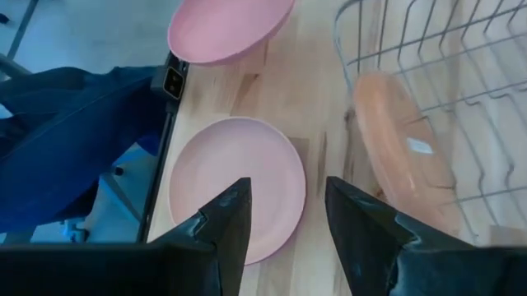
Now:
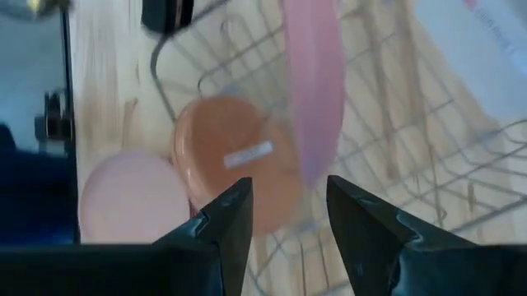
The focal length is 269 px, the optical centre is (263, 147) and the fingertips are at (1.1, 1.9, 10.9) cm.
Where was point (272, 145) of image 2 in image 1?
[431, 150]
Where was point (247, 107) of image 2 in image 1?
[410, 99]
